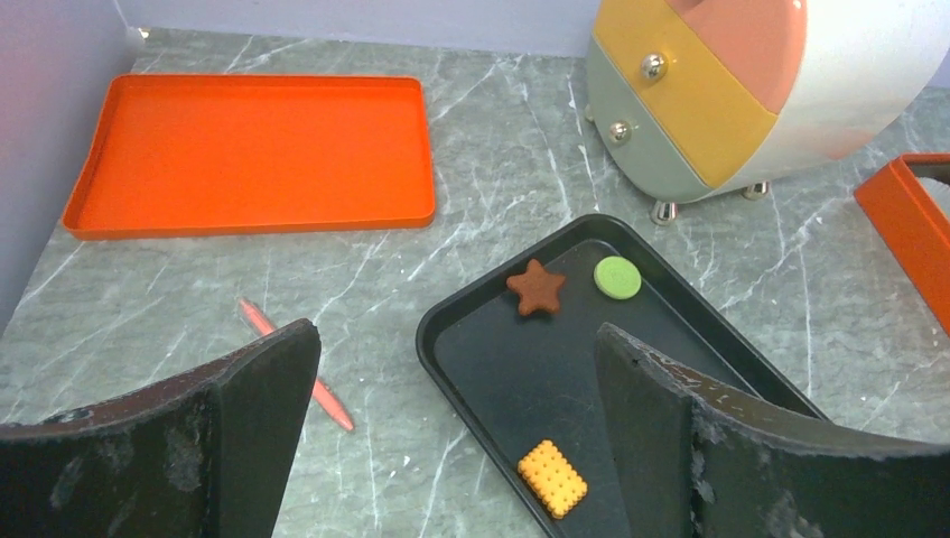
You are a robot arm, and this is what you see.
To reach the orange box at [232, 154], does the black tray at [509, 364] need to go left or right, judging by the image?

Left.

Pretend the robot grabs the orange box at [232, 154] and brings it to the round cookie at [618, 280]. Does the gripper carry it left or right in the frame?

Right.

Quick check: if the gripper pushes 8 cm straight ahead, do the fingertips go beyond the black tray at [509, 364]?

No.

